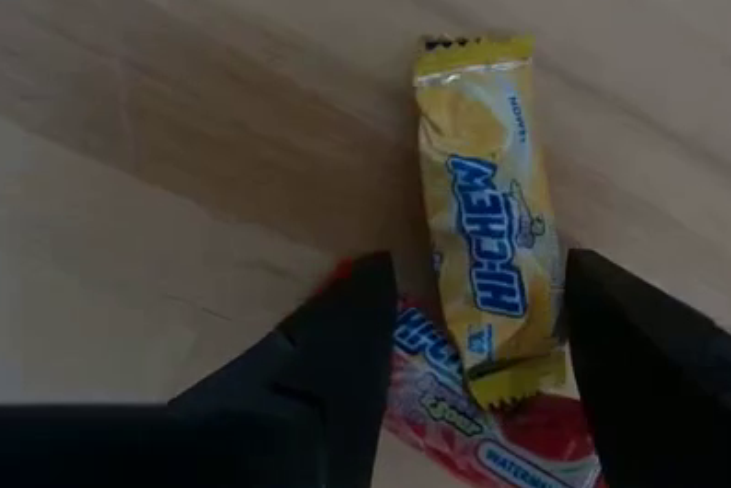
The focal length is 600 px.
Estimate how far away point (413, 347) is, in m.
0.10
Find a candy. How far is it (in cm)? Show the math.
Pixel: (487, 196)
Opposite edges: (467, 40), (516, 399)
Apparent size = √((516 − 467)² + (399 − 40)²) = 362 px
True size ≈ 6.1 cm
Distance from the camera = focal length × true size ÷ apparent size = 600 × 6.1 ÷ 362 = 10.1 cm
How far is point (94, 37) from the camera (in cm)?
9.3
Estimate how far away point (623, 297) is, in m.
0.08
